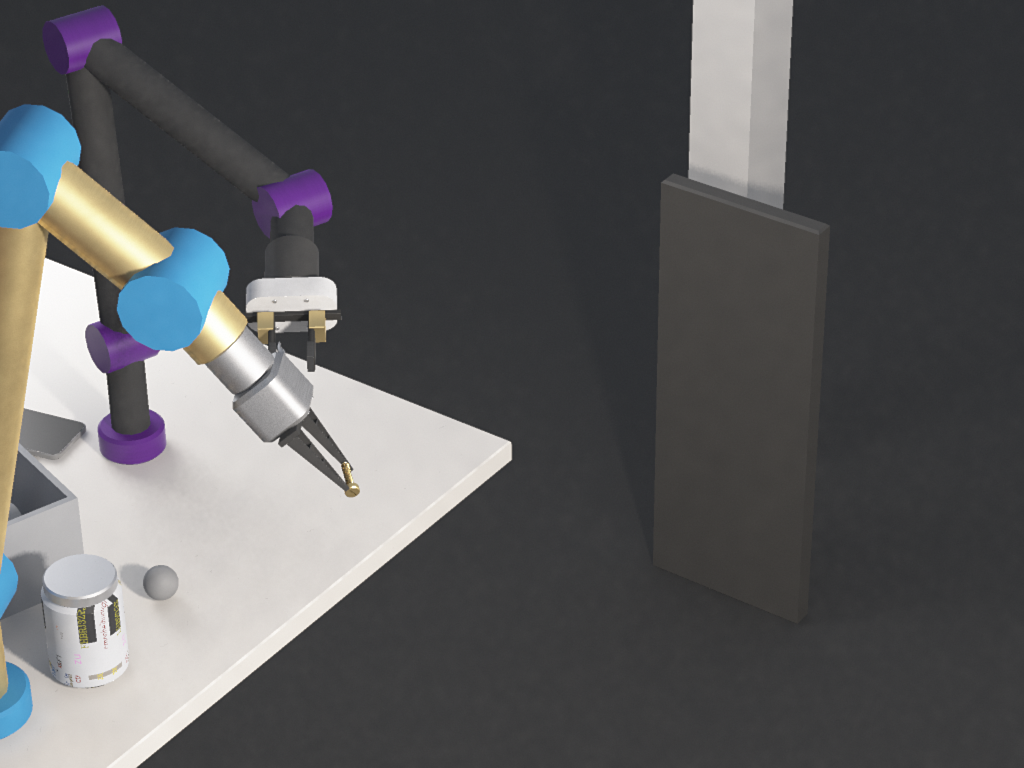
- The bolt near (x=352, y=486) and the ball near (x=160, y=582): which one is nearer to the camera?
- The bolt
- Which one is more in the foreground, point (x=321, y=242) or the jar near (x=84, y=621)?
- The jar near (x=84, y=621)
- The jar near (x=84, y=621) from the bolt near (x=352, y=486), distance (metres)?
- 0.43 meters
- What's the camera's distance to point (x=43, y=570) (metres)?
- 3.29 meters
